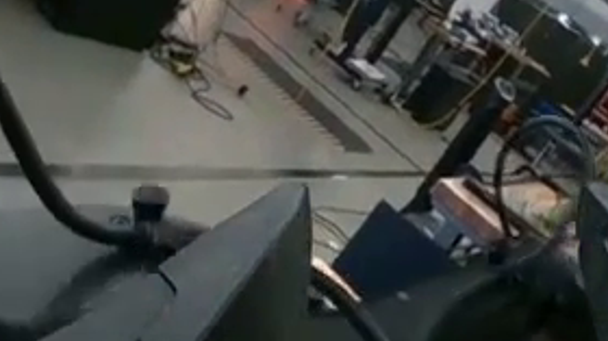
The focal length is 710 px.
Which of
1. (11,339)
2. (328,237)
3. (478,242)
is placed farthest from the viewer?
(328,237)

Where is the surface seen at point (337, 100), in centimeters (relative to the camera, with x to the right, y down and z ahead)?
(25.3, -51.2, 510.6)

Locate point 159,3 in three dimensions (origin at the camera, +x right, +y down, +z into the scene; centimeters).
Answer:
(-74.8, -88.3, 372.9)

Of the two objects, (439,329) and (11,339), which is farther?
(439,329)

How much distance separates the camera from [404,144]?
514.9 cm

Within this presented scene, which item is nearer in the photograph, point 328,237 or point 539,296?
point 539,296

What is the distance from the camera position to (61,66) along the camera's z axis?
10.546ft

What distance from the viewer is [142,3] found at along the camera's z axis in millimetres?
3666

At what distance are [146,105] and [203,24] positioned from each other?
1.035m

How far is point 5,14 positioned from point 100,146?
3.193 feet

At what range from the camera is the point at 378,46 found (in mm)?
5456

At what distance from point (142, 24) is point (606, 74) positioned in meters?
3.101

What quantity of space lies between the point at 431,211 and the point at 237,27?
3585mm

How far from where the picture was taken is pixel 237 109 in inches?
156.95

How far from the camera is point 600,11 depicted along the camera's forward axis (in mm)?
4907

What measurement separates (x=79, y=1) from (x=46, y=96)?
0.763m

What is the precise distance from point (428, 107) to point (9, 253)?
212.45 inches

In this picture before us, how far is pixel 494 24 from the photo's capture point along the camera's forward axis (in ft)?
16.686

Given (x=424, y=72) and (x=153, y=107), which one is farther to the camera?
(x=424, y=72)

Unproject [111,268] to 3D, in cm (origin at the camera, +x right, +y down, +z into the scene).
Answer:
(-6.3, 3.2, 24.8)

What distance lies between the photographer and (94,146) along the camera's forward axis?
110.65 inches

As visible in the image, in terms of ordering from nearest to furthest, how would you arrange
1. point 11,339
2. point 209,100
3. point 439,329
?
point 11,339, point 439,329, point 209,100

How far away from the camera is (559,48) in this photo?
486.2 cm
